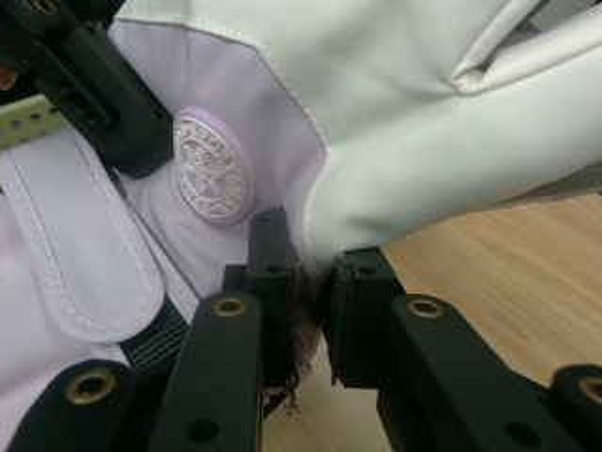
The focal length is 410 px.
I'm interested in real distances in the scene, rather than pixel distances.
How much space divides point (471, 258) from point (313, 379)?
16.7cm

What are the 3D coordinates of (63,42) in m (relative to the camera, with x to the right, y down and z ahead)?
(-0.060, -0.047, 0.098)

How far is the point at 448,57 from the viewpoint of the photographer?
71mm

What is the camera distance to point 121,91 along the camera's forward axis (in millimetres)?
88

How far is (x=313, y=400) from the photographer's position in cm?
25.8

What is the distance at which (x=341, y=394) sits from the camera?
262mm

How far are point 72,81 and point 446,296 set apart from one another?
29.4 centimetres

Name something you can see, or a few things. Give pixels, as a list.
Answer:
- lilac strap (76, 234)
- round lilac embossed badge (213, 172)

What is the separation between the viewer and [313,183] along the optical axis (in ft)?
0.27

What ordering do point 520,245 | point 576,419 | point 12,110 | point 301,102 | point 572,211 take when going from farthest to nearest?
1. point 572,211
2. point 520,245
3. point 12,110
4. point 301,102
5. point 576,419

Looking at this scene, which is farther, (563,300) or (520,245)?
(520,245)

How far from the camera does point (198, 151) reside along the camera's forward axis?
87 mm

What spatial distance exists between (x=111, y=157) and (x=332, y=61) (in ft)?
0.19

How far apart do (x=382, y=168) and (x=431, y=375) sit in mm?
37

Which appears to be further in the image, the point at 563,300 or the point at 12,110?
the point at 563,300

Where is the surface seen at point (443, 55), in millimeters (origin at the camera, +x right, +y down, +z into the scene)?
(24, -29, 71)

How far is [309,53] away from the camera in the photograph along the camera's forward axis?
0.242 feet

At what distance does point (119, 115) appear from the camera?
9.1cm
